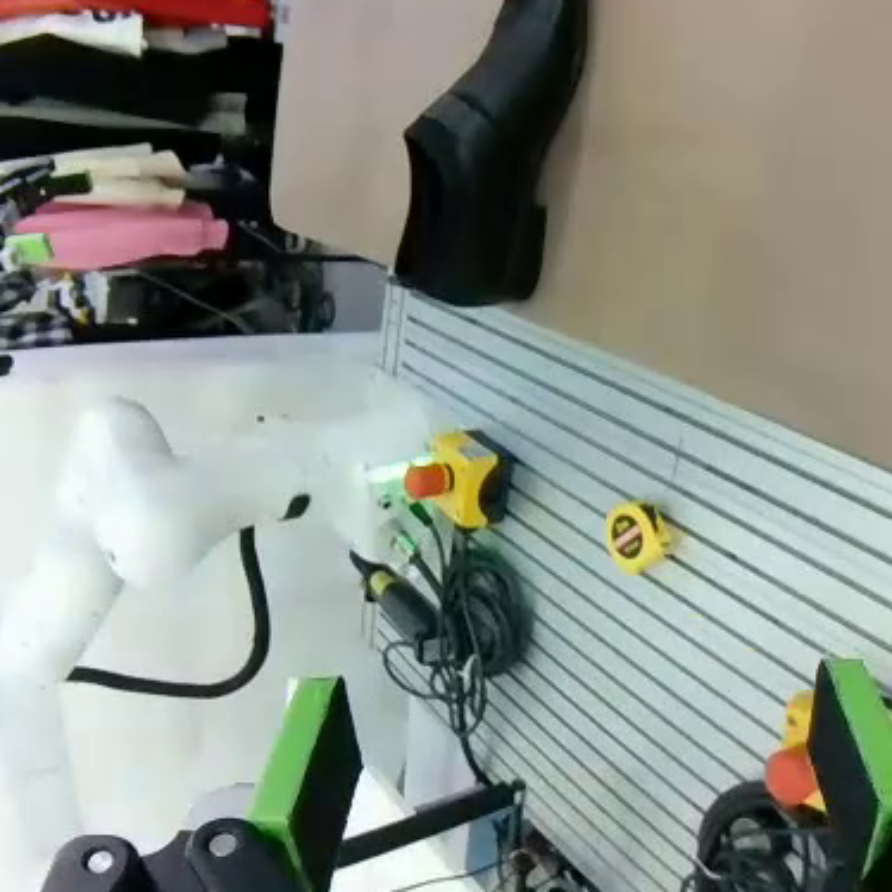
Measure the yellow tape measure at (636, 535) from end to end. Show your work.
True span ≈ 5.7 cm
Edges: (619, 507), (653, 562)
Span in pixels = √((653 - 619)² + (562 - 507)²) = 65 px
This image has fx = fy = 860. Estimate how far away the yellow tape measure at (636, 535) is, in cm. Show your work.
Distance from the camera = focal length × true span / span in pixels = 860 × 5.7 / 65 = 75.4 cm
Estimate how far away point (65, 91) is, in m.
1.461
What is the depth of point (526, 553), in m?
0.898
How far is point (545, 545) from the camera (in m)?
0.872
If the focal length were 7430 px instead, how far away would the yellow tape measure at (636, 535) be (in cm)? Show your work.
Distance from the camera = focal length × true span / span in pixels = 7430 × 5.7 / 65 = 651.6 cm
